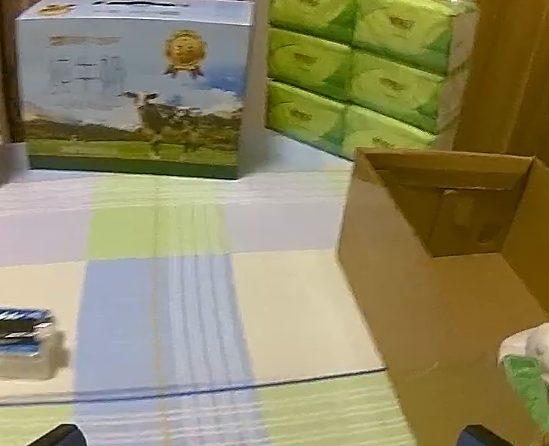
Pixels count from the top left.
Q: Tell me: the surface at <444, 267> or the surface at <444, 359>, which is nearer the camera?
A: the surface at <444, 359>
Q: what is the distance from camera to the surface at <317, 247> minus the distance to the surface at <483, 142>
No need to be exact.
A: roughly -0.33 m
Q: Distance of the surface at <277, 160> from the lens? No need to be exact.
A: roughly 0.76 m
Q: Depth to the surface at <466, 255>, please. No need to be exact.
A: roughly 0.61 m
